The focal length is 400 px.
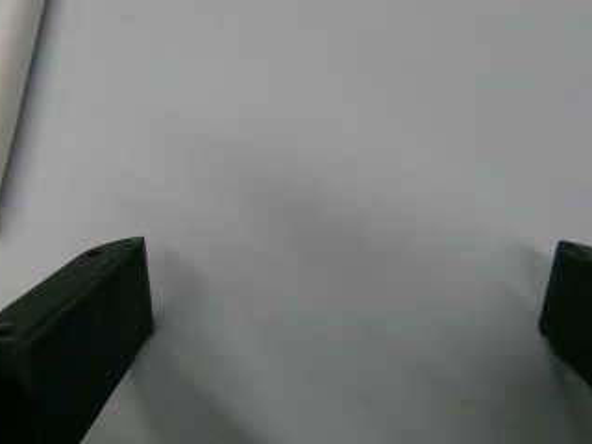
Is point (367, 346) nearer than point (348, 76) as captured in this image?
Yes

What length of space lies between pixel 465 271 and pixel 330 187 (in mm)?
41

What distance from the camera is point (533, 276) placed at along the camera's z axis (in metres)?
0.098

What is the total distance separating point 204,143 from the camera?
0.390 feet

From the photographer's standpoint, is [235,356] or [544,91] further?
[544,91]

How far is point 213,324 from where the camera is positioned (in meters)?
0.095

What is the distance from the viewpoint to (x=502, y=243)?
4.04 inches

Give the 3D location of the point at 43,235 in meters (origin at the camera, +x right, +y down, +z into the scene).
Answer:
(-0.066, 0.004, 0.106)

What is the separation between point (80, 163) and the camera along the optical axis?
116 mm

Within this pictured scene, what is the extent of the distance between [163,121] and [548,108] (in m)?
0.119

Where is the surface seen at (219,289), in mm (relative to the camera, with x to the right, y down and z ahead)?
(-19, 16, 99)

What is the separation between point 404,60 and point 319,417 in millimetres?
112

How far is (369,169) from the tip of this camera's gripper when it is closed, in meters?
0.023

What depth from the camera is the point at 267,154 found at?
11.7cm

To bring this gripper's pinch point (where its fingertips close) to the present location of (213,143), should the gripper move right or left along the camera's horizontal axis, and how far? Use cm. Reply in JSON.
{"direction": "left", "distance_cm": 3.5}

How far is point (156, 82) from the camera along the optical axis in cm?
13.0

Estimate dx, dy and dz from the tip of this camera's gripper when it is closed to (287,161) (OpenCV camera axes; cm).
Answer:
(-1.4, -2.4, 0.3)

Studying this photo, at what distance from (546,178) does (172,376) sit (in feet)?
0.363

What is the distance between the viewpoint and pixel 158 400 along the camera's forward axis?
88 mm

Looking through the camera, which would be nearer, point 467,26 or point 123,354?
point 123,354

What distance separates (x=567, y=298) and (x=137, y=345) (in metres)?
0.083

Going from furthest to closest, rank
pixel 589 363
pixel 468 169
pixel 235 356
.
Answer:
pixel 468 169, pixel 235 356, pixel 589 363

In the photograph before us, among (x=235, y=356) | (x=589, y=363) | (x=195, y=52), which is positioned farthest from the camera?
(x=195, y=52)

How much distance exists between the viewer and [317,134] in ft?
0.393

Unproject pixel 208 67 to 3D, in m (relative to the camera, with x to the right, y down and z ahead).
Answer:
(-0.029, -0.051, 0.133)

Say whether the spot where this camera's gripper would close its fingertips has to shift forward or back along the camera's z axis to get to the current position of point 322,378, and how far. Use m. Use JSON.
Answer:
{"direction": "back", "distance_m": 0.023}

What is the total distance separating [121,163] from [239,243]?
4.4cm
